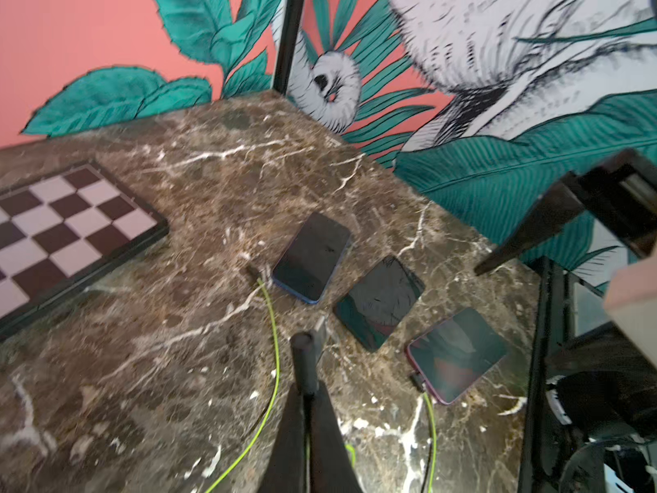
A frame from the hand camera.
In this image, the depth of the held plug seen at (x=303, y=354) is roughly 0.080 m.
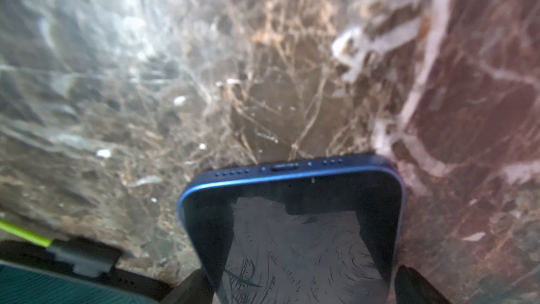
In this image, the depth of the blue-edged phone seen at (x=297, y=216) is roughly 0.071 m.
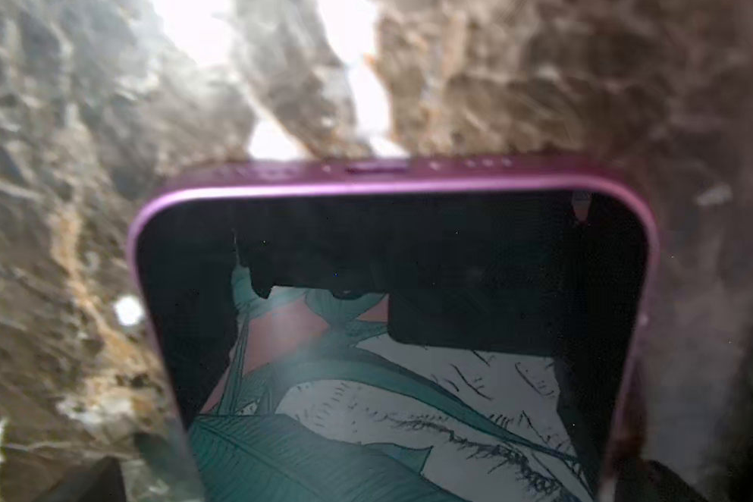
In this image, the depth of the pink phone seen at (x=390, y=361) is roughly 0.081 m.
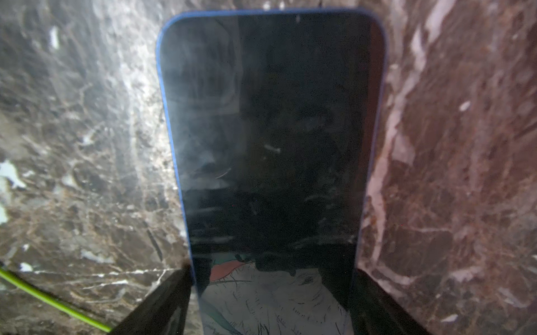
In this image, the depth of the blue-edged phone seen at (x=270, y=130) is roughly 0.070 m.
